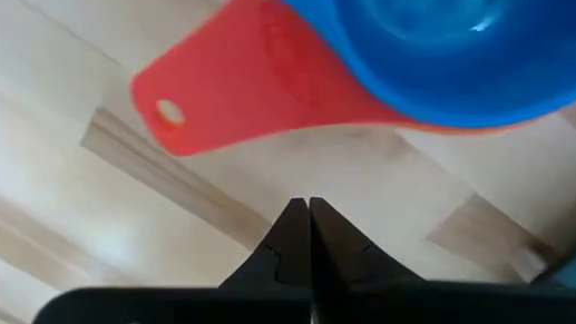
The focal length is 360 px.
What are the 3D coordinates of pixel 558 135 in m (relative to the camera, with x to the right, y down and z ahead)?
(0.111, -0.011, 0.154)

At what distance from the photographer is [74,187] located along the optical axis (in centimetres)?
17.0

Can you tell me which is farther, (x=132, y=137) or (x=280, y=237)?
(x=132, y=137)

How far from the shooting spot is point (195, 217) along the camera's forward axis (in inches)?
6.87

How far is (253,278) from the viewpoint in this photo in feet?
0.20

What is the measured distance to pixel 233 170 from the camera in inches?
6.47

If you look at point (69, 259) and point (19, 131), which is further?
point (69, 259)

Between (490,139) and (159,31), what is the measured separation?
0.14 metres

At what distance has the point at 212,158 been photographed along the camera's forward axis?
162 mm

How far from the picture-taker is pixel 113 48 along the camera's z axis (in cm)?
14.4

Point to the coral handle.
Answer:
(240, 84)

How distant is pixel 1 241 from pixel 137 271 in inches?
2.95

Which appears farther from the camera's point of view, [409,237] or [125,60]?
[409,237]

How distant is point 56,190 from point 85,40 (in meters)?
0.08

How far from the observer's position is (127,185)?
0.554 ft

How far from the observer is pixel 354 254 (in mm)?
72

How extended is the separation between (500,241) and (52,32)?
21.9 cm

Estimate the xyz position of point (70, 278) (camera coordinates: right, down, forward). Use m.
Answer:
(-0.120, 0.065, 0.192)
